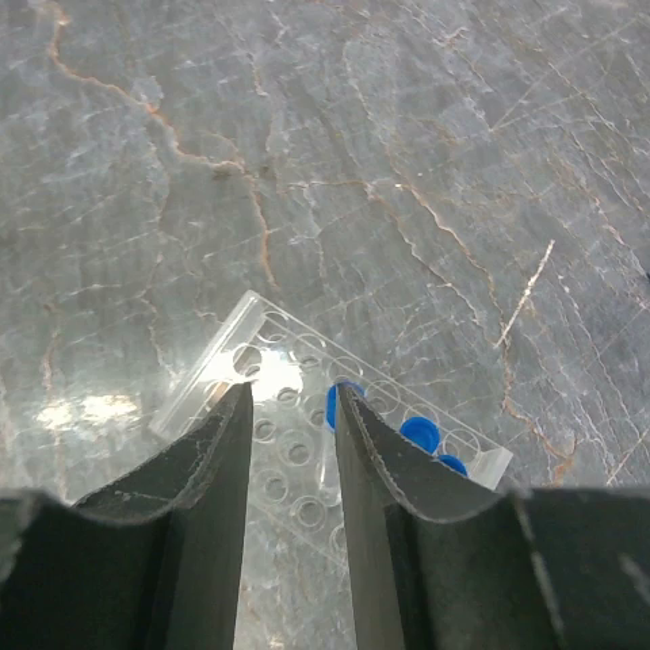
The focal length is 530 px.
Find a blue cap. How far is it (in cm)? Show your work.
Position in the image: (419, 429)
Endpoints: (406, 421), (437, 442)
Span in pixels = √((437 − 406)² + (442 − 421)²) = 37 px
True span ≈ 1.2 cm
Distance = focal length × true span ÷ span in pixels = 530 × 1.2 ÷ 37 = 17.2 cm
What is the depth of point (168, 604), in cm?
5.8
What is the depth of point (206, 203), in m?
0.294
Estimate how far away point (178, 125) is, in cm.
31.1
